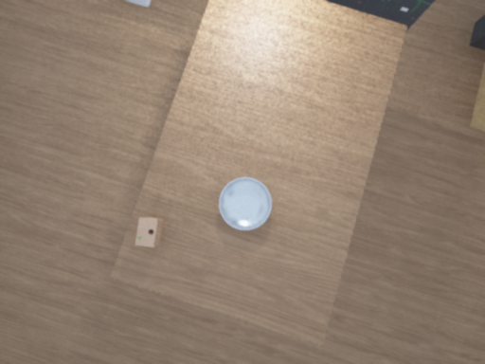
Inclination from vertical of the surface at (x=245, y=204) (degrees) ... 90
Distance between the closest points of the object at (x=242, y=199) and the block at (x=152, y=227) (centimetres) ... 19.3
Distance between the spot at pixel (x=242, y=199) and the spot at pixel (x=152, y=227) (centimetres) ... 30.4
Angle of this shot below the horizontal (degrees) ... 84
